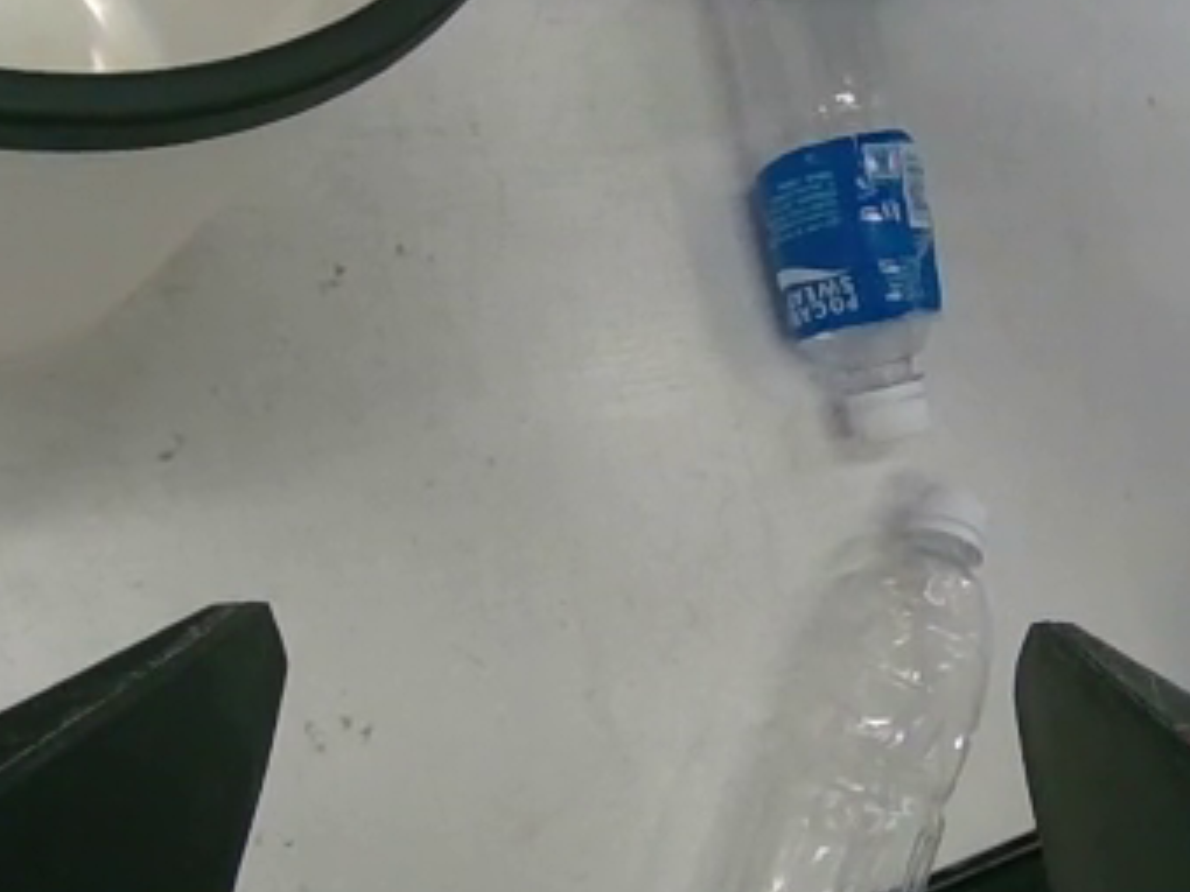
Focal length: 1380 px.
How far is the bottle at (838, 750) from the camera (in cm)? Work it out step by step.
Actual span ≈ 6.9 cm
Opposite edges: (776, 731), (953, 786)
Apparent span = sqrt((953 - 776)^2 + (786 - 731)^2) = 185 px
Distance from the camera = focal length * actual span / apparent span = 1380 * 6.9 / 185 = 51.5 cm
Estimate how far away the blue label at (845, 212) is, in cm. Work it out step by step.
Actual span ≈ 6.9 cm
Opposite edges: (830, 141), (869, 322)
Apparent span = sqrt((869 - 830)^2 + (322 - 141)^2) = 185 px
Distance from the camera = focal length * actual span / apparent span = 1380 * 6.9 / 185 = 51.5 cm
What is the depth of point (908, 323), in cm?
53.0
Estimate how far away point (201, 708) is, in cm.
12.7
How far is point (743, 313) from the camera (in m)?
0.547
